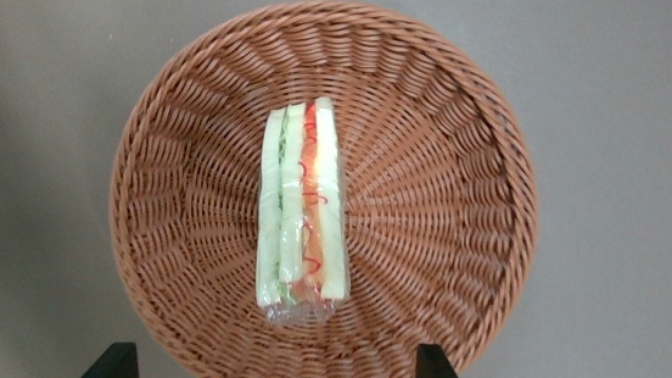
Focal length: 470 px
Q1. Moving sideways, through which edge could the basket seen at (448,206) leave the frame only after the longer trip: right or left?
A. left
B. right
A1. A

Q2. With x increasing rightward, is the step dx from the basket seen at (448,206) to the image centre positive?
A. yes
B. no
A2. B

